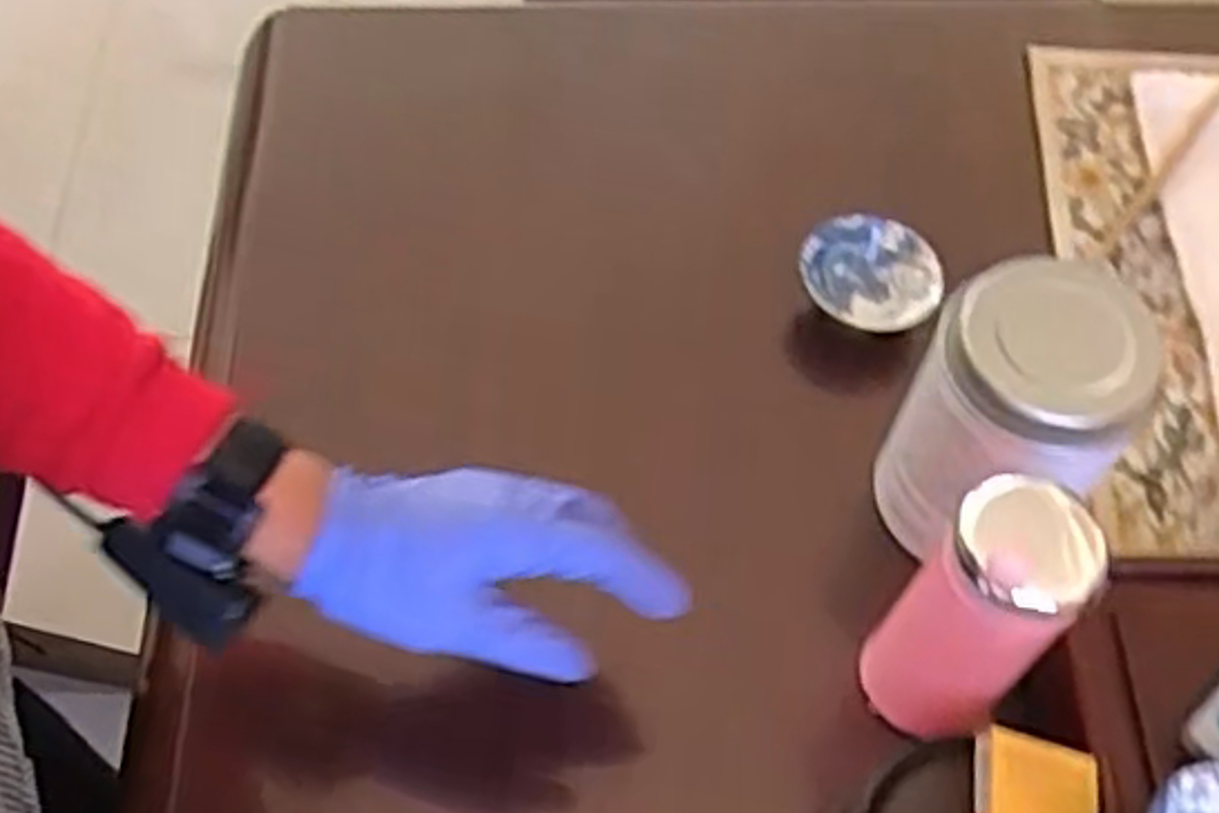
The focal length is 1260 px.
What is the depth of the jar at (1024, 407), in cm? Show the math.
Opposite edges: (1105, 264), (913, 558)
Real size ≈ 17.1 cm
Size in pixels = √((1105 − 913)² + (558 − 264)²) = 351 px
Depth = focal length × real size / size in pixels = 1260 × 17.1 / 351 = 61.4 cm
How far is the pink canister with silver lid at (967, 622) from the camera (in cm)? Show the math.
Opposite edges: (1068, 492), (901, 733)
Real size ≈ 13.3 cm
Size in pixels = √((1068 − 901)² + (733 − 492)²) = 293 px
Depth = focal length × real size / size in pixels = 1260 × 13.3 / 293 = 57.2 cm
